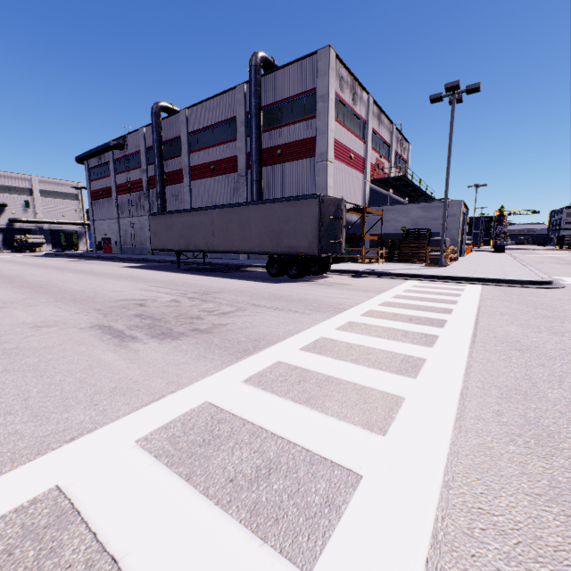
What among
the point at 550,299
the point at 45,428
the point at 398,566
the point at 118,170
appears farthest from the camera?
the point at 118,170

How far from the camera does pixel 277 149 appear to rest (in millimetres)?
23328

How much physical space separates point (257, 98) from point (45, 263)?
23131 mm

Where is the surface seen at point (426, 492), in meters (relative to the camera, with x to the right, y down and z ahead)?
(1.04, 1.52, 2.10)

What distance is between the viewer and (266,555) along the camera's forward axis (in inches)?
66.2

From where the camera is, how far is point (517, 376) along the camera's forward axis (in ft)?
12.9

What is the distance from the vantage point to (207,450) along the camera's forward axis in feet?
8.32

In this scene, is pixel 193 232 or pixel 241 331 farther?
pixel 193 232

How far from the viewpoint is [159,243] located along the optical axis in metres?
21.5

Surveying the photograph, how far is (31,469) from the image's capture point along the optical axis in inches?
91.3

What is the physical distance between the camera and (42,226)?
59.2 meters

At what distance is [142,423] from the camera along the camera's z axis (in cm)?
291

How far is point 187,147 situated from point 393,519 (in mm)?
33374

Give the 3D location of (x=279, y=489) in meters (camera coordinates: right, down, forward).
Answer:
(-0.04, 1.52, 2.13)

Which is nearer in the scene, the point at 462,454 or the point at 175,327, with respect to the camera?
the point at 462,454

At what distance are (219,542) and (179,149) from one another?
114ft

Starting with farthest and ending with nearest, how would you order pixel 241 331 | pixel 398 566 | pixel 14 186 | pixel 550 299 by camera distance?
pixel 14 186, pixel 550 299, pixel 241 331, pixel 398 566

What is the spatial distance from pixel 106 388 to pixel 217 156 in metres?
27.7

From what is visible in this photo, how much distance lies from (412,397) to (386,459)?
1.17 metres

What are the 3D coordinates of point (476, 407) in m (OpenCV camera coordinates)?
(2.13, 1.36, 3.18)

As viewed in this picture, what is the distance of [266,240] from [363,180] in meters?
16.6

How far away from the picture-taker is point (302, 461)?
2.40 meters
